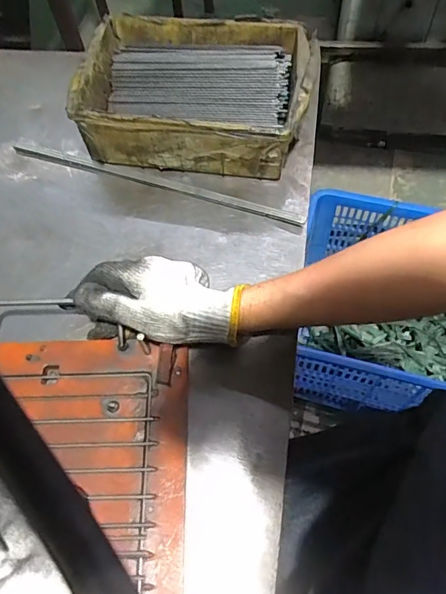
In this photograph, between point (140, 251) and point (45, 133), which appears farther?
point (45, 133)

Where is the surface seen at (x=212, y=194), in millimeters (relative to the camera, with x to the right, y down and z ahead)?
(-12, -113, 492)

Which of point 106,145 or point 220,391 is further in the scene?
point 106,145

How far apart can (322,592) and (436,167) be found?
127.8cm

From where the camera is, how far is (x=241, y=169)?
0.500 meters

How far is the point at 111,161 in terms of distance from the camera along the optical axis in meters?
0.524

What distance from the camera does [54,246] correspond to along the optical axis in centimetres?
47.9

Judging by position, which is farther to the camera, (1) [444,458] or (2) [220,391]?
(2) [220,391]

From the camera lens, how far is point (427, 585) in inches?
9.09

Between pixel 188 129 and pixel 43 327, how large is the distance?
0.801ft

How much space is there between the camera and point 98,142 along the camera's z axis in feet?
1.632

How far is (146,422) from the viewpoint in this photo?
1.246ft

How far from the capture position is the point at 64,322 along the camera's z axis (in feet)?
1.434

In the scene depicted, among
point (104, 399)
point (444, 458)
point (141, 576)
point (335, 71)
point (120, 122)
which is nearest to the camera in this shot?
point (444, 458)

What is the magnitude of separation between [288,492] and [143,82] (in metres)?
0.499

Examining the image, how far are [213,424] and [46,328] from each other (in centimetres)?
18.9

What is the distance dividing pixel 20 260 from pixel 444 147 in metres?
1.348

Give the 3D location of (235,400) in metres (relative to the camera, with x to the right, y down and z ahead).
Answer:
(0.011, 0.092, 0.399)

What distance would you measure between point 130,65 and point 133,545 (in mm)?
501

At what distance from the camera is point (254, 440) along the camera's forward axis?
38.4cm

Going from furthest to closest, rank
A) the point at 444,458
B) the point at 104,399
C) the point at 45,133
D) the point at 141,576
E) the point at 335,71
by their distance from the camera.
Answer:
the point at 335,71 > the point at 45,133 > the point at 104,399 > the point at 141,576 > the point at 444,458

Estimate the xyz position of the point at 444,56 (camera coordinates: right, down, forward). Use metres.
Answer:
(0.721, -0.784, 1.466)

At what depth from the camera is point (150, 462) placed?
366 millimetres
